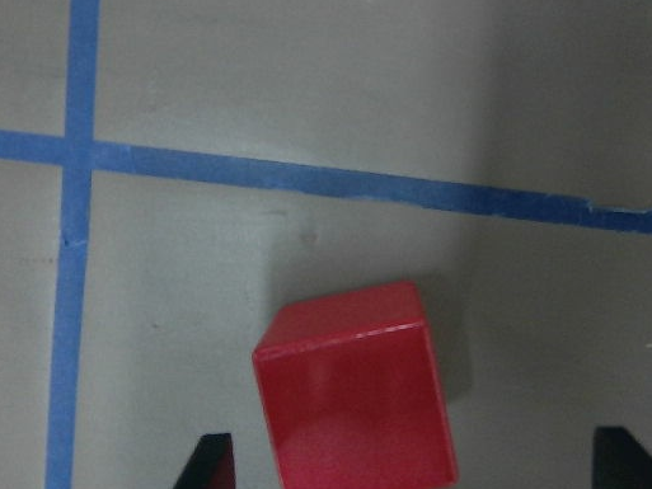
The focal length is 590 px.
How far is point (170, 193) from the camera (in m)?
0.201
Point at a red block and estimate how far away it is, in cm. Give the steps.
Pixel: (343, 362)
Endpoints: (266, 415), (437, 381)
Size in pixels = sqrt((437 - 266)**2 + (415 - 381)**2) = 174 px
Physical size ~ 4.8 cm
Depth = focal length * physical size / size in pixels = 590 * 4.8 / 174 = 16.3 cm
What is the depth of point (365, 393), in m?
0.161
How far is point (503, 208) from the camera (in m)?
0.199
